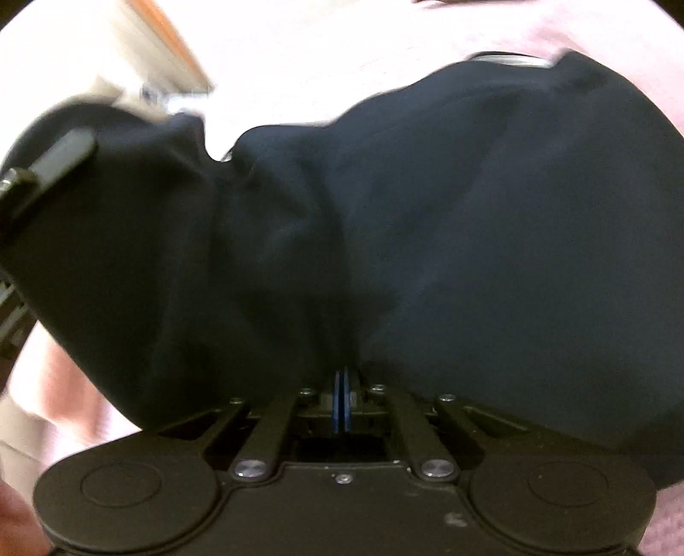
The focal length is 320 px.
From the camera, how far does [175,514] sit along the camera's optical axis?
0.038m

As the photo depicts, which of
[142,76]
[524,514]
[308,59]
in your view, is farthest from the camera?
[142,76]

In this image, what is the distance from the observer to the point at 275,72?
725 millimetres

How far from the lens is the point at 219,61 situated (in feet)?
4.693

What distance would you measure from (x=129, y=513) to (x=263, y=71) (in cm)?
114.1

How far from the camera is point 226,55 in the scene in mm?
1381

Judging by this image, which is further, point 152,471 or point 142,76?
point 142,76

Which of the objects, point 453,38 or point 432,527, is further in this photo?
point 453,38

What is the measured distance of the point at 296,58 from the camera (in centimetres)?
69.8

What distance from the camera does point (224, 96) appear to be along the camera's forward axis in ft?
3.089

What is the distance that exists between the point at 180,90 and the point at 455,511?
2206mm

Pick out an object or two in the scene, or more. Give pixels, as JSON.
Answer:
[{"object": "dark navy garment", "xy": [470, 222]}]

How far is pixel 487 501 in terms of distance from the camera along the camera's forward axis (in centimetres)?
4.2

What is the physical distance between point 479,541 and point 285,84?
0.804 metres

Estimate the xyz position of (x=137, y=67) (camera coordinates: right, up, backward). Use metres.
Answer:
(-1.252, 1.391, -1.185)

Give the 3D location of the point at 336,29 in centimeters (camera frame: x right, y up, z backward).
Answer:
(-3.2, 80.2, -68.5)

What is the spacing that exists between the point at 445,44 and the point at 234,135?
0.477 metres

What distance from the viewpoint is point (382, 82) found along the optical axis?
38.9 cm
